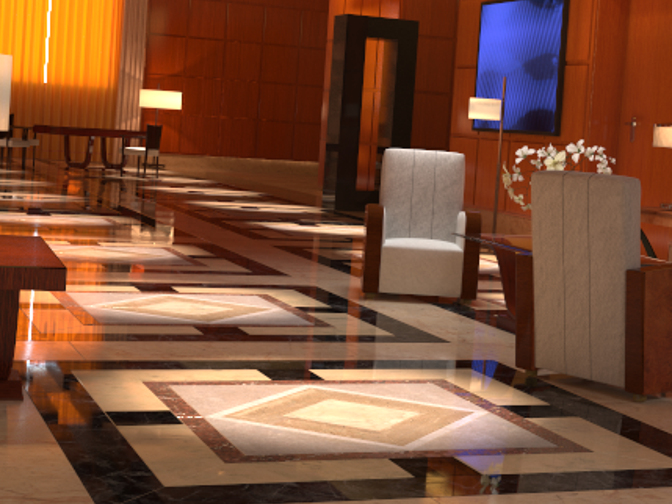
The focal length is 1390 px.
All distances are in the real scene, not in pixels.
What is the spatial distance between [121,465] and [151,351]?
210cm

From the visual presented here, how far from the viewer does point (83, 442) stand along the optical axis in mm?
4664

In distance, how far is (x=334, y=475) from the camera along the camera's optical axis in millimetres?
4414

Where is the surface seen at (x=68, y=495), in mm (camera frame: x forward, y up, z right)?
(4029, -686, -754)

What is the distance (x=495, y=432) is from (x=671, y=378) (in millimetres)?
1176

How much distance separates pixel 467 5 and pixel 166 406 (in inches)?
448

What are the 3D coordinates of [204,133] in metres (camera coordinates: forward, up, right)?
(28.77, 2.45, -2.70)

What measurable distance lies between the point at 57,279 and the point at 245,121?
2429cm

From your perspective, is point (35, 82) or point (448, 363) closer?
point (448, 363)

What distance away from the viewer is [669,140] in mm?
10464

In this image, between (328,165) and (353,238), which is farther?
(328,165)

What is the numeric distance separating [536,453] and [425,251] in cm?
403

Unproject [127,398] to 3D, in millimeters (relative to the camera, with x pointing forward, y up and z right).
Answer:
(5402, -556, -791)

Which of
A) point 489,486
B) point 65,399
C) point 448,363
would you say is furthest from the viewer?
point 448,363

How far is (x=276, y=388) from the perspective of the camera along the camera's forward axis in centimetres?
576

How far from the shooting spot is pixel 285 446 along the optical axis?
4757 mm

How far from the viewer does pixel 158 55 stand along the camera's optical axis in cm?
2829

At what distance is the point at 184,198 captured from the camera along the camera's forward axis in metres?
18.2

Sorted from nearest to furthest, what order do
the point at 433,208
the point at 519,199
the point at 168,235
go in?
1. the point at 519,199
2. the point at 433,208
3. the point at 168,235

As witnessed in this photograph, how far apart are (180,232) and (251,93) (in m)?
16.4

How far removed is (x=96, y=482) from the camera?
4.18 metres

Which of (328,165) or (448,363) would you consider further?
(328,165)

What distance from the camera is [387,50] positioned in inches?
707
